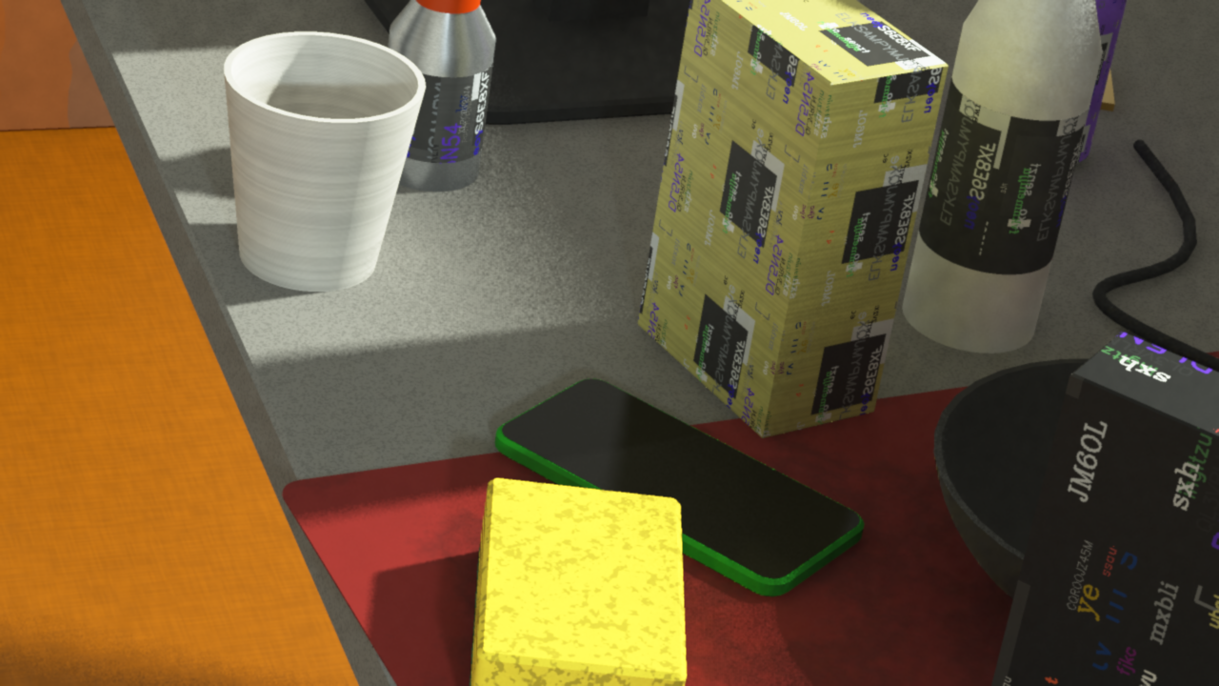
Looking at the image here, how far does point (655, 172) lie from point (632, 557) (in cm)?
37.3

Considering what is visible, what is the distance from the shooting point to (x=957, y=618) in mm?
1110

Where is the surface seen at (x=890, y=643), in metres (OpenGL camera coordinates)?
(0.105, -0.112, -1.091)

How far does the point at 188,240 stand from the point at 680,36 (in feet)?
1.089

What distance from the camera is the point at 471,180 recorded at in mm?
1358

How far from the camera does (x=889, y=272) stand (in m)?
1.191

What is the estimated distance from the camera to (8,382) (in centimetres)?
271.0

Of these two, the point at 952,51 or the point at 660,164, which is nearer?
the point at 660,164

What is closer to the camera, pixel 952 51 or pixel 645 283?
pixel 645 283

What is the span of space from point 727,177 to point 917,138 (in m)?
0.081

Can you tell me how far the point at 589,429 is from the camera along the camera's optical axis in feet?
3.852

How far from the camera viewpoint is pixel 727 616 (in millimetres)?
1091

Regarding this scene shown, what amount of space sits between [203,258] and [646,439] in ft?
0.740

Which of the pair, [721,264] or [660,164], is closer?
[721,264]

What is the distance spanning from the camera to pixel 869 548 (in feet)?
3.750

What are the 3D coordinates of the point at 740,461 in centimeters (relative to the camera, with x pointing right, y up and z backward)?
(5.2, -4.7, -116.9)

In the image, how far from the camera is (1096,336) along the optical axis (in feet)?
4.314
